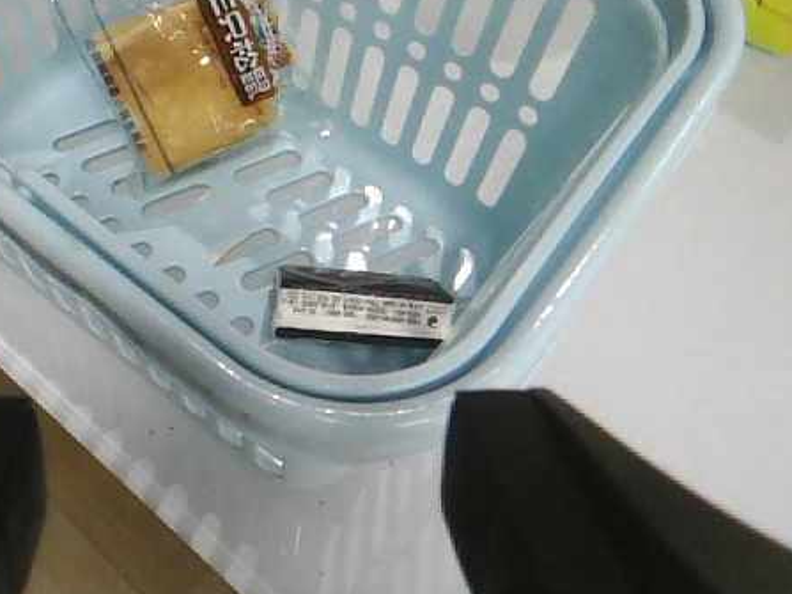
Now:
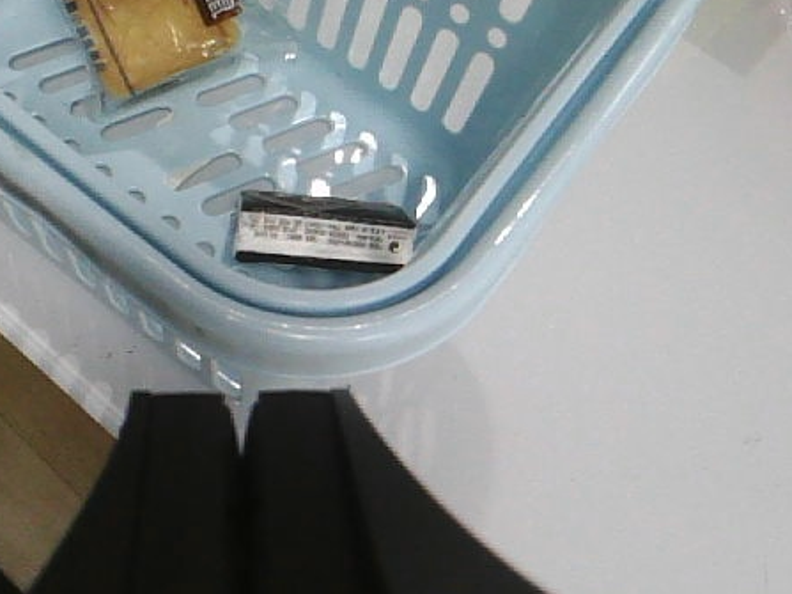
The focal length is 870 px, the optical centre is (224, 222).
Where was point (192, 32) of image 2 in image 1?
[230, 113]
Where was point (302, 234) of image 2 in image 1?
[340, 310]
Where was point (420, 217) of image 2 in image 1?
[458, 290]
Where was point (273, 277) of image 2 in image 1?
[314, 355]
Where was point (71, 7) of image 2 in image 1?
[114, 92]
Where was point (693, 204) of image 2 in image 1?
[734, 274]
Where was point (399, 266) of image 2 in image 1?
[438, 342]
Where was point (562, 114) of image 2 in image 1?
[595, 197]
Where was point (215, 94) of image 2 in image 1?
[251, 171]
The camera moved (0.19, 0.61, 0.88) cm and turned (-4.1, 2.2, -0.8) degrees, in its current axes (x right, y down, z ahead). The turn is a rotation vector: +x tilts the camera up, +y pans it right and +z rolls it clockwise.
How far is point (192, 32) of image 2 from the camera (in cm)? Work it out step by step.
Match in image 1: (230, 113)
Lens distortion: small
With the camera's turn undone = (230, 113) rotated by (4.1, -2.2, 0.8) degrees = (198, 49)
Parallax in y = 49 − 32 = 17 px
Pixels from centre = 49 − 222 = -173 px
Depth = (focal length × move down − pixels from centre × move ahead) / parallax = (870 × 0.61 − (-173) × 0.88) / 17 = (530.7 − (-152.24)) / 17 = 682.94 / 17 = 40.2 cm
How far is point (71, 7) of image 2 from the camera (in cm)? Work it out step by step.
Match in image 1: (114, 92)
Lens distortion: small
With the camera's turn undone = (114, 92) rotated by (4.1, -2.2, 0.8) degrees = (80, 25)
Parallax in y = 25 − 7 = 18 px
Pixels from centre = 25 − 222 = -197 px
Depth = (focal length × move down − pixels from centre × move ahead) / parallax = (870 × 0.61 − (-197) × 0.88) / 18 = (530.7 − (-173.36)) / 18 = 704.06 / 18 = 39.1 cm
